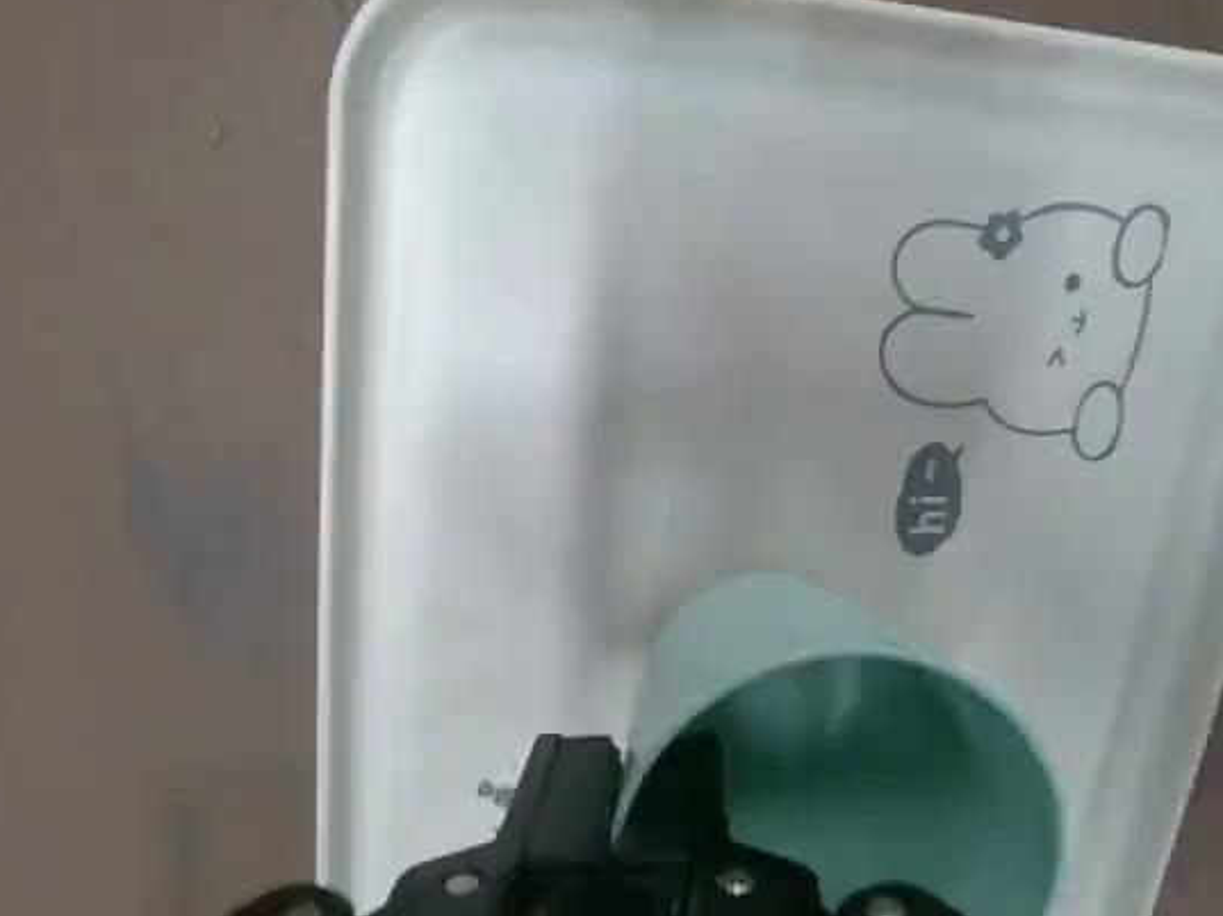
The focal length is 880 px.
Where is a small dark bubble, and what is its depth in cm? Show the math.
Pixel: (930, 500)
Edges: (929, 443), (929, 552)
Size in pixels = 552 − 443 = 109 px
Real size ≈ 2.7 cm
Distance from the camera = focal length × real size / size in pixels = 880 × 2.7 / 109 = 21.8 cm
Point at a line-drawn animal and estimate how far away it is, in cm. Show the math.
Pixel: (1021, 326)
Edges: (890, 273), (1142, 337)
Size in pixels = √((1142 − 890)² + (337 − 273)²) = 260 px
Real size ≈ 6.3 cm
Distance from the camera = focal length × real size / size in pixels = 880 × 6.3 / 260 = 21.3 cm
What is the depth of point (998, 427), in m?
0.211
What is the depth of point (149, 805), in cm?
22.6
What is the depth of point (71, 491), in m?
0.204
